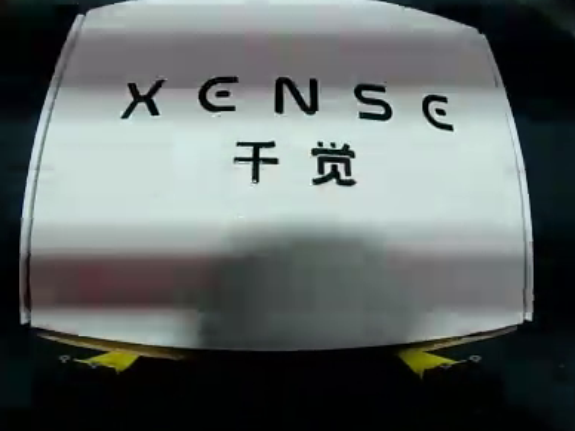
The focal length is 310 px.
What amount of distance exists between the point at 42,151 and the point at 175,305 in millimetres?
76

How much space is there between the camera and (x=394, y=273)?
0.089m

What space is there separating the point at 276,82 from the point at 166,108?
37mm

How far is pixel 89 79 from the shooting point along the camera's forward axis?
0.304 ft

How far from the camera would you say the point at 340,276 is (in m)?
0.087

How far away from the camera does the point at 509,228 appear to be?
0.096 meters

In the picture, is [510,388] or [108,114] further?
[510,388]

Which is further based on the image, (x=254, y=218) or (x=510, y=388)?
(x=510, y=388)

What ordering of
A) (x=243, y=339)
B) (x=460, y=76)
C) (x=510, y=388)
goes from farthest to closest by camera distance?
1. (x=510, y=388)
2. (x=460, y=76)
3. (x=243, y=339)

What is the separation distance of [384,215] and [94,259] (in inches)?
3.53

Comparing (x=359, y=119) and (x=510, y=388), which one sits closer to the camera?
(x=359, y=119)

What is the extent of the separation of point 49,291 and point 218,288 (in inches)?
2.34

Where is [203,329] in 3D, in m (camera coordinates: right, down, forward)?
(-0.024, 0.032, 0.082)

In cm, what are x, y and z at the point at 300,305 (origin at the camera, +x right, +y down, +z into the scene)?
(0.4, 2.5, 8.6)

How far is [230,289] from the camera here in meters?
0.085

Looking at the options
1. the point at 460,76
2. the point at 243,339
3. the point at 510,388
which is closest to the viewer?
the point at 243,339

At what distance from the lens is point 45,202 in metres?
0.083

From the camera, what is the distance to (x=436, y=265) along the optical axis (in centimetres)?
9.1

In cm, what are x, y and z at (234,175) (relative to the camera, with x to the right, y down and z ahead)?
(-1.5, -1.2, 8.9)

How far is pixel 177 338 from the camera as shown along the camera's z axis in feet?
0.265

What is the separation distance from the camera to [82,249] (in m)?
0.082

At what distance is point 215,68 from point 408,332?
106mm
